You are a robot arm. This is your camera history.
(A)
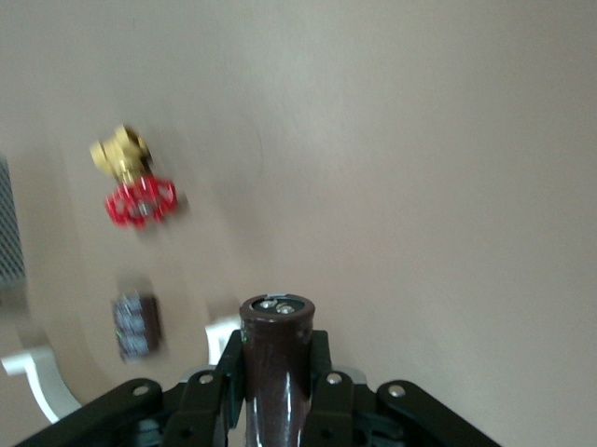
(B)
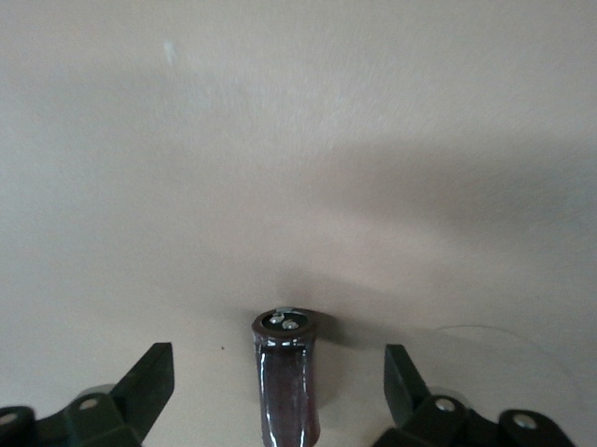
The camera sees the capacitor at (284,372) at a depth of 0.155 meters.
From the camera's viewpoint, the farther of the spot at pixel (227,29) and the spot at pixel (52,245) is the spot at pixel (52,245).
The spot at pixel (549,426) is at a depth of 0.094 meters.
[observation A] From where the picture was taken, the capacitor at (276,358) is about 0.137 meters away.
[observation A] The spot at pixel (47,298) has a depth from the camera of 0.307 meters.
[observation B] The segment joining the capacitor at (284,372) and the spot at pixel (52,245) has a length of 0.165 meters.
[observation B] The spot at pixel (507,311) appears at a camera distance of 0.149 meters.
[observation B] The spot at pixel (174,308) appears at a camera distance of 0.199 meters.
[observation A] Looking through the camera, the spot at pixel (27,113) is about 0.303 meters away.
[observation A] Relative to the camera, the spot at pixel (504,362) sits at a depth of 0.272 meters.
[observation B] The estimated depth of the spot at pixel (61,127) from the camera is 0.197 meters.
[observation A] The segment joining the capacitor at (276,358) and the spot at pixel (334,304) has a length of 0.151 meters.
